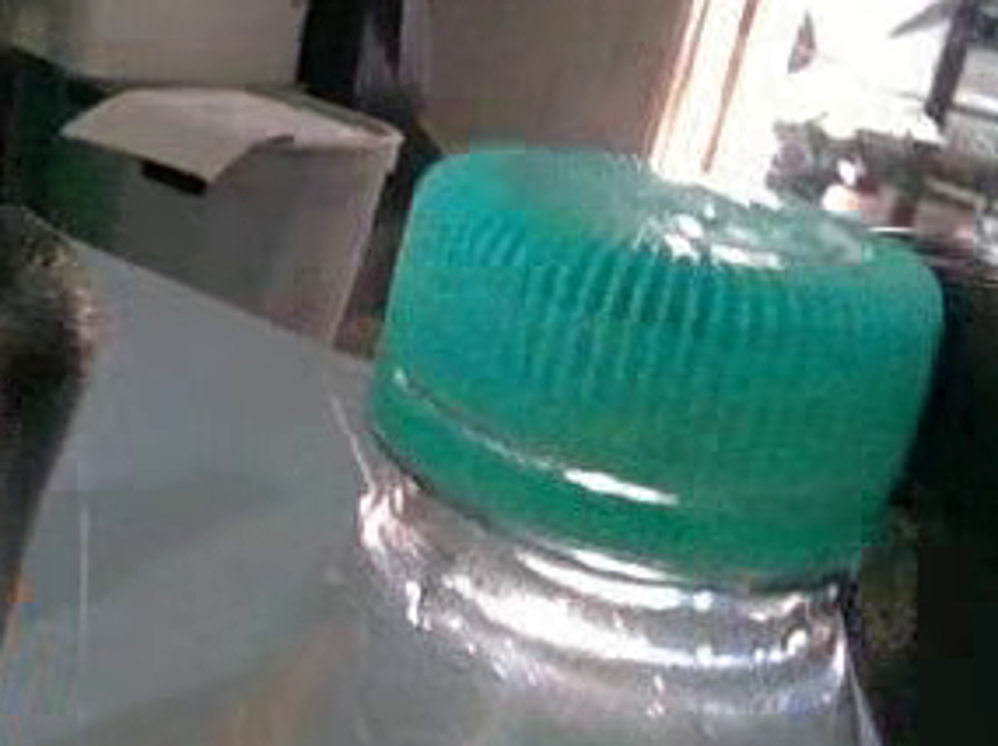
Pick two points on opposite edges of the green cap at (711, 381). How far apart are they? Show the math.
True span ≈ 3.0 cm
Endpoints: (394, 293), (913, 438)
Span in the image = √((913 - 394)² + (438 - 293)²) = 539 px
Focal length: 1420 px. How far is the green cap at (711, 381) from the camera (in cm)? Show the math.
Distance from the camera = focal length · true span / span in the image = 1420 · 3.0 / 539 = 7.9 cm
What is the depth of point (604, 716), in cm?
8.4
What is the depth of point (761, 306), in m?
0.075
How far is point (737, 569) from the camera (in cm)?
7.8
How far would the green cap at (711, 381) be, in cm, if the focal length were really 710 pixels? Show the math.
Distance from the camera = focal length · true span / span in the image = 710 · 3.0 / 539 = 4.0 cm
